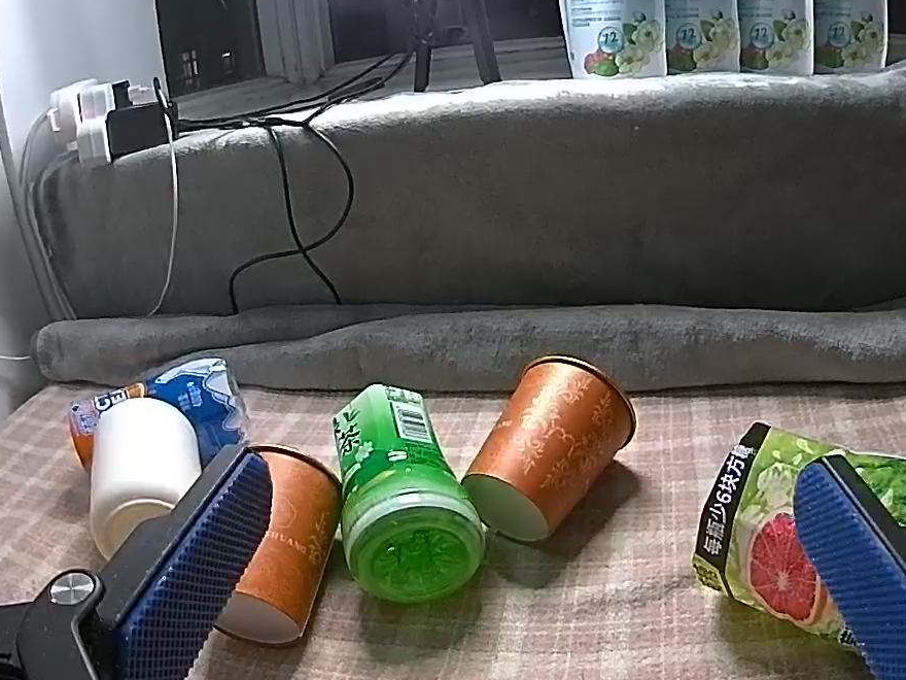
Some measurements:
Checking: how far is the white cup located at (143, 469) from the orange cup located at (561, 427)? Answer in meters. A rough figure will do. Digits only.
0.22
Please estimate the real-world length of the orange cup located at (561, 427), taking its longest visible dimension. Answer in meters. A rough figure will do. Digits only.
0.10
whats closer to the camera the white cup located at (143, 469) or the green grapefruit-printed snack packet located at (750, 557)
green grapefruit-printed snack packet
